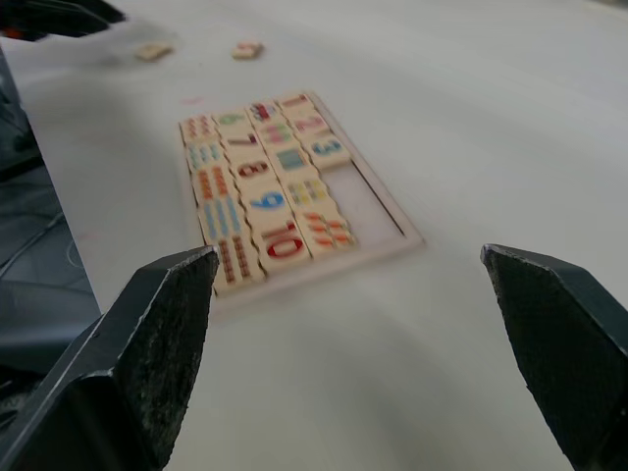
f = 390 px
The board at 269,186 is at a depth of 10.2 inches.
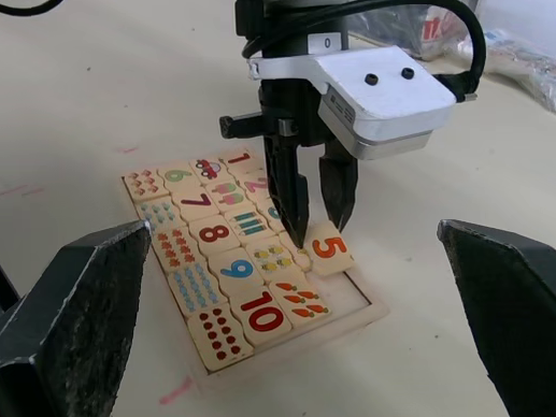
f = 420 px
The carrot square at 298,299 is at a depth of 10.4 inches.
